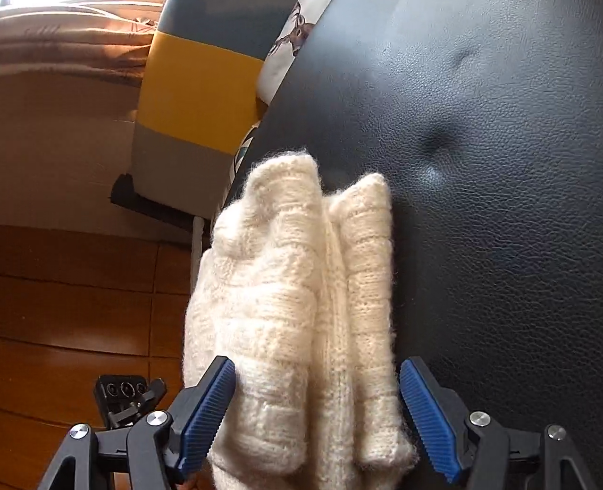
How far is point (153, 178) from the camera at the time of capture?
1.137m

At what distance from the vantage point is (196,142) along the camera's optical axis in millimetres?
1003

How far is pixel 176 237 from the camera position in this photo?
1.721 metres

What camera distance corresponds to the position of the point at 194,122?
3.091 ft

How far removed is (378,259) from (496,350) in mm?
65

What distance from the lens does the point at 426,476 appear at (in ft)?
0.298

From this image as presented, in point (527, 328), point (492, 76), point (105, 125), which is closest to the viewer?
point (527, 328)

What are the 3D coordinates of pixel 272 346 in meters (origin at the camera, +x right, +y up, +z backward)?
(-0.011, -0.038, -0.103)

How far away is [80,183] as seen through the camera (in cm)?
121.9

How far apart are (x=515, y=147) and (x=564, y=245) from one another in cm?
4.5

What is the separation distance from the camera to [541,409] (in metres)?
0.063

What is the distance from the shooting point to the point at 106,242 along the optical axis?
1500 mm

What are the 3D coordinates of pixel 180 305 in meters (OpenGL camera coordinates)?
(-0.683, -0.324, -1.501)

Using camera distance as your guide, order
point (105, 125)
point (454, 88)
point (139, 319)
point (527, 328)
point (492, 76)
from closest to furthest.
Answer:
point (527, 328), point (492, 76), point (454, 88), point (105, 125), point (139, 319)

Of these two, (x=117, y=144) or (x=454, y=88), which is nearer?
(x=454, y=88)

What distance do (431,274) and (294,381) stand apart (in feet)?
0.257

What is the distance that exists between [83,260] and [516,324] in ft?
6.092

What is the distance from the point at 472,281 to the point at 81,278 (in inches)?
69.51

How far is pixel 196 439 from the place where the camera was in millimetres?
66

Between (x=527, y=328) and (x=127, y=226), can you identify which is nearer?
(x=527, y=328)

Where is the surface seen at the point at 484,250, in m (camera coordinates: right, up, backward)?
(0.075, 0.000, -0.102)

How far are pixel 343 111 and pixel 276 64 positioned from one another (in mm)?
585

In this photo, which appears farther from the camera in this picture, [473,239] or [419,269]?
[419,269]
